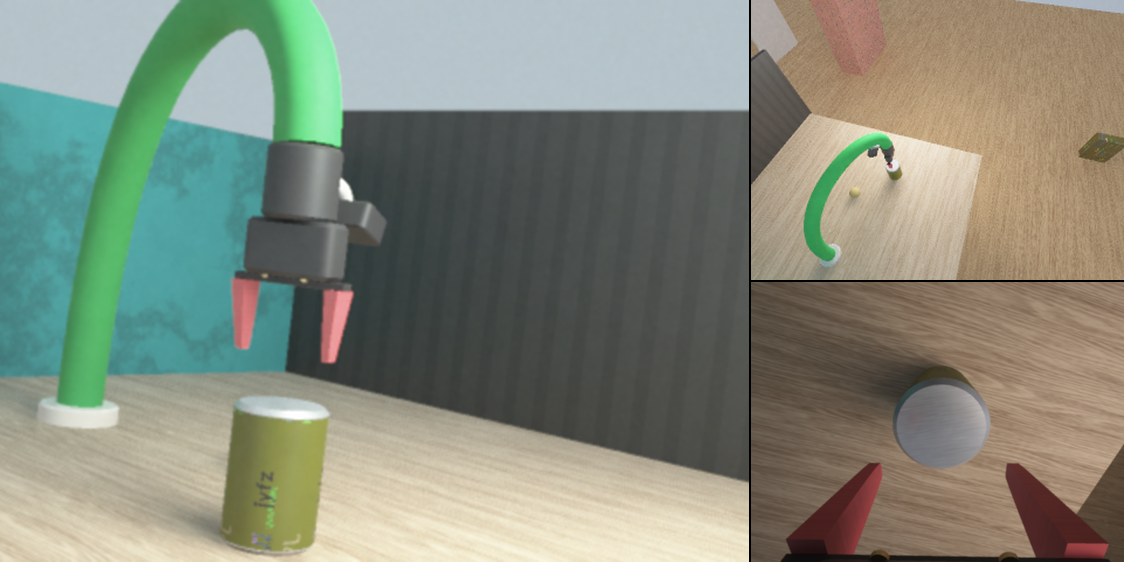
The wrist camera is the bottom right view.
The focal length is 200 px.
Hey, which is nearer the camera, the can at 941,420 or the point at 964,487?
the can at 941,420
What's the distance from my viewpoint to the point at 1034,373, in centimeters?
approx. 23.7 centimeters
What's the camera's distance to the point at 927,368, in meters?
approx. 0.237 meters
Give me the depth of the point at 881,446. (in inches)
approx. 10.8 inches
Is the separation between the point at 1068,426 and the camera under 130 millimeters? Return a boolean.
false
